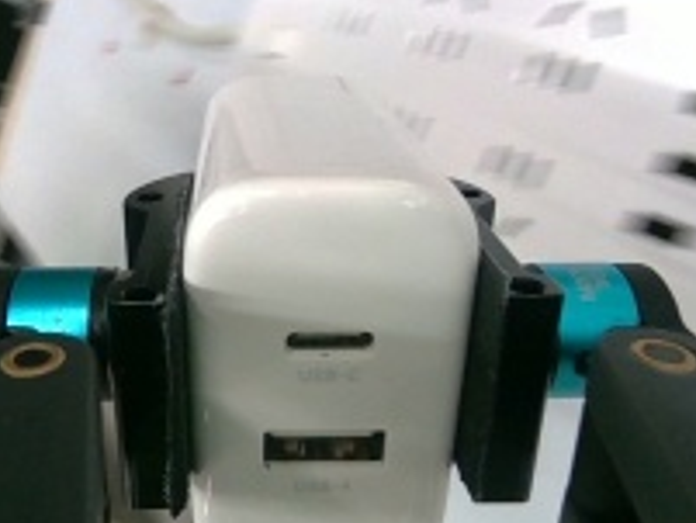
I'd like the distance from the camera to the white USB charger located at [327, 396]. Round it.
approx. 9 centimeters
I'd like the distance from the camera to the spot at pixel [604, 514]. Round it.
approx. 8 centimeters
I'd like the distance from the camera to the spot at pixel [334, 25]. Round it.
approx. 25 centimeters
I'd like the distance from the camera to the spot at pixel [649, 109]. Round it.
approx. 18 centimeters
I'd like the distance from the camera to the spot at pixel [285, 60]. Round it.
approx. 27 centimeters
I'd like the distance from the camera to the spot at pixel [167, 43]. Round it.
approx. 39 centimeters
